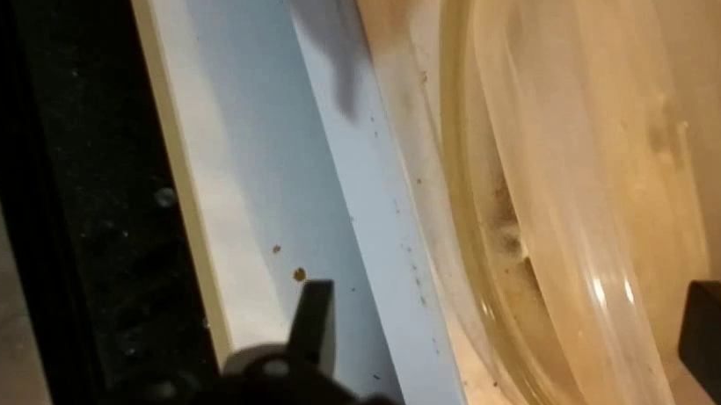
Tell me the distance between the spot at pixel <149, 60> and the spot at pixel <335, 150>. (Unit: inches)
3.0 in

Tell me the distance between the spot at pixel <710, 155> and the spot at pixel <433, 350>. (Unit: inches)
8.8 in

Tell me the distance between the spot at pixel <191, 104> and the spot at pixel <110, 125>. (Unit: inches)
2.8 in

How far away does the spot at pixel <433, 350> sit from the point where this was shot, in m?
0.239 m

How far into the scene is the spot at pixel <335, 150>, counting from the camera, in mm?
245 mm

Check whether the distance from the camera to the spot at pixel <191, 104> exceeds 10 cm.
yes

